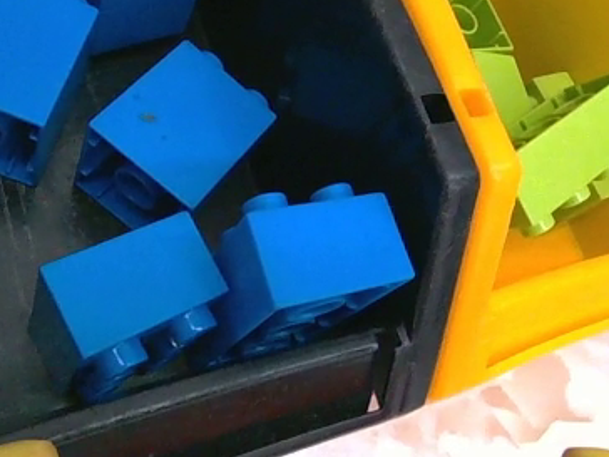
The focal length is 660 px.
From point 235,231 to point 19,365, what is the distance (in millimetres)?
69

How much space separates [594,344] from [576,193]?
8.3 cm

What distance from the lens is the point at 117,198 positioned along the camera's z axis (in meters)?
0.174

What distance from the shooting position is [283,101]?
179 millimetres

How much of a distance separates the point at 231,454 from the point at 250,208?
0.054 metres

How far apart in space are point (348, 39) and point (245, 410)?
0.085 meters

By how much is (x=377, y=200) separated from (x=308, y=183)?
0.041 meters

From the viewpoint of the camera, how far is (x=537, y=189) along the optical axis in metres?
0.173

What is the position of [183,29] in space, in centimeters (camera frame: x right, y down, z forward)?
(-3.7, -6.0, 20.0)

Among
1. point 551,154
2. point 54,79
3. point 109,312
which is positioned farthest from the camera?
point 551,154

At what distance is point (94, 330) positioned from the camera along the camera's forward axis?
0.121 m

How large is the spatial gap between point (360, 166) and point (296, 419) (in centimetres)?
6.0

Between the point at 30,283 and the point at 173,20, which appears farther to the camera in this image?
the point at 173,20

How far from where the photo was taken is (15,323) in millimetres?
160

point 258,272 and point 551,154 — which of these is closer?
point 258,272

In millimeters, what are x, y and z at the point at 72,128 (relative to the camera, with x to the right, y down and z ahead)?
(-65, -28, 184)

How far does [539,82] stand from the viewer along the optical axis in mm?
228

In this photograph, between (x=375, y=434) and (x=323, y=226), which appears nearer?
(x=323, y=226)

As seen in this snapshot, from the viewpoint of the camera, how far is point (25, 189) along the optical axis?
0.173 metres

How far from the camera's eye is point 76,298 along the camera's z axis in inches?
4.81

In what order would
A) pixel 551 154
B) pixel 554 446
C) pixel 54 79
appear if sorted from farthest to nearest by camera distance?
pixel 554 446 > pixel 551 154 > pixel 54 79

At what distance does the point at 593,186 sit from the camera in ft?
0.715

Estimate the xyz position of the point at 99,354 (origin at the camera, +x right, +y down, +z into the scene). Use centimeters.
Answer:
(-3.8, 2.3, 12.2)
